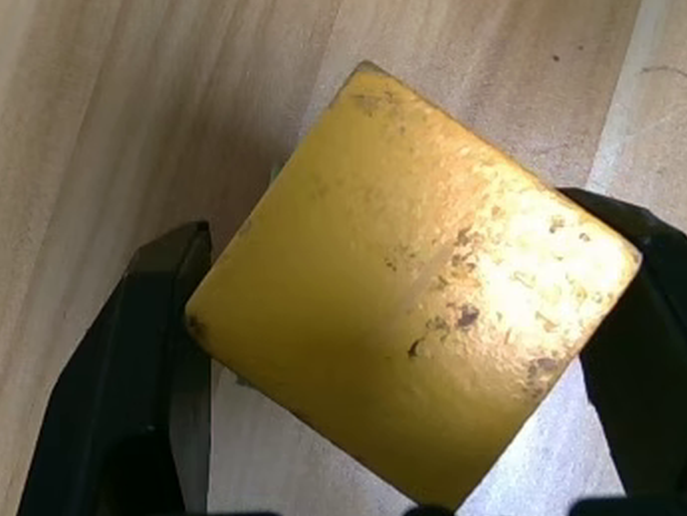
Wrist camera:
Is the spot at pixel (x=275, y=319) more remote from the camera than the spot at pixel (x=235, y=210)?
No.
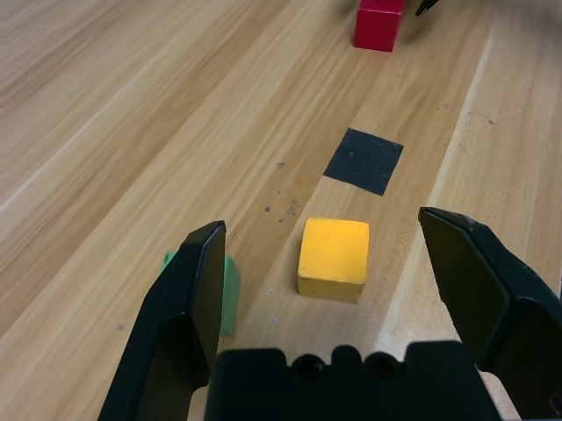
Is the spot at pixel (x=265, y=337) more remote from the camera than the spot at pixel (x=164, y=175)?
No.
